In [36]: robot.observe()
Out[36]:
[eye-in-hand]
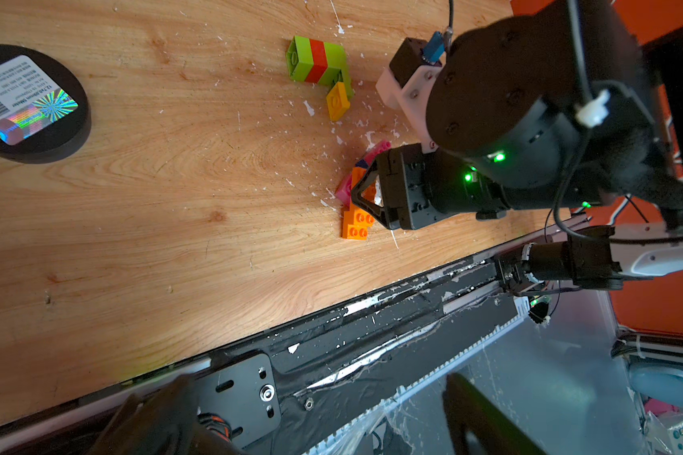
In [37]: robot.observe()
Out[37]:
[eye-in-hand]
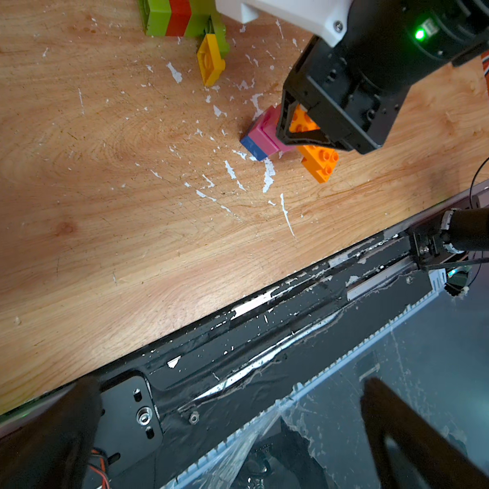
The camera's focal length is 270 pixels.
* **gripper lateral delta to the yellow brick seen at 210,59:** 1.6 cm to the left
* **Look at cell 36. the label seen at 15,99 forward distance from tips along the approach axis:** 15.8 cm
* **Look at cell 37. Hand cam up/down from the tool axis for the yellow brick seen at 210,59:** Up
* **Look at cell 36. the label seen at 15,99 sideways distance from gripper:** 22.4 cm to the left
